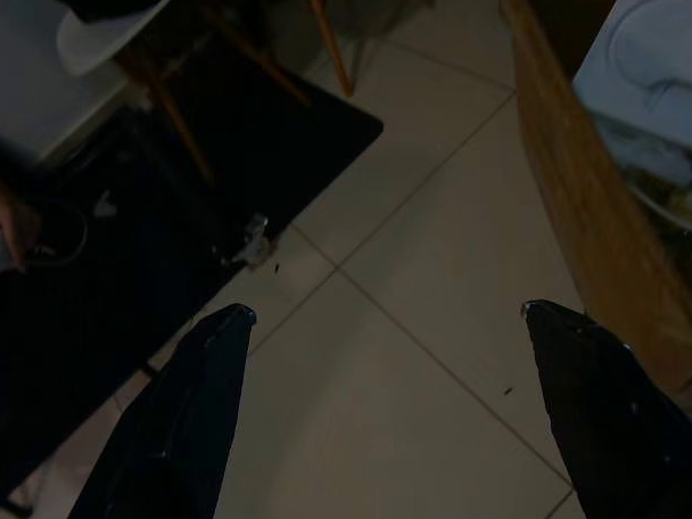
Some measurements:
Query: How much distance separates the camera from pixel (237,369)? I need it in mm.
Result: 98 millimeters from the camera.
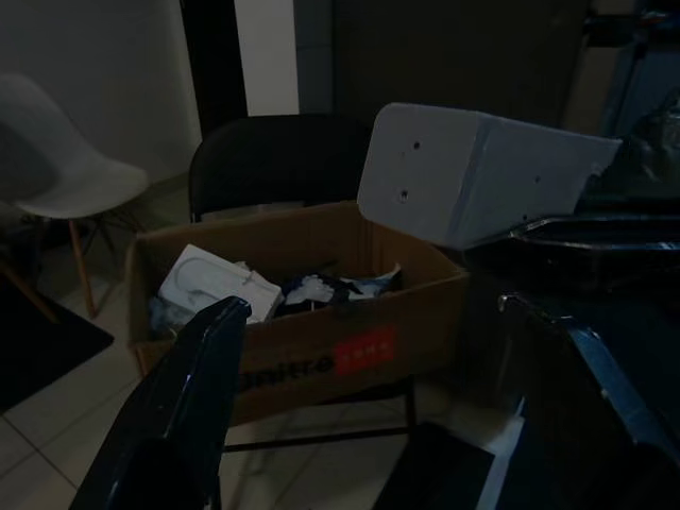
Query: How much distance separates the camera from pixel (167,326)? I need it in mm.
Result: 675 millimeters from the camera.
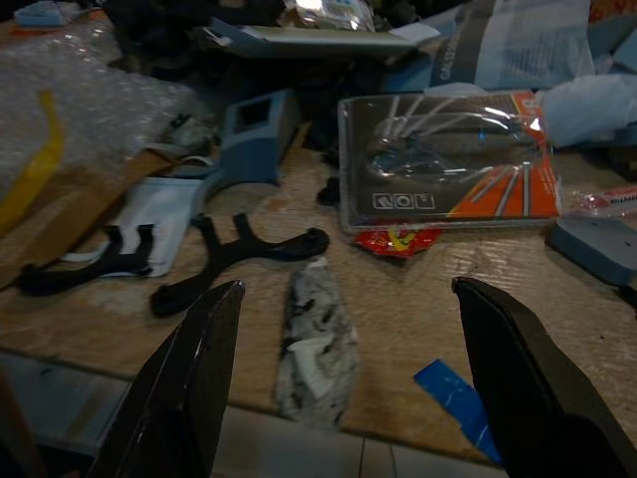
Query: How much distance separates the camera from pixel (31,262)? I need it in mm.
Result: 211 millimeters from the camera.
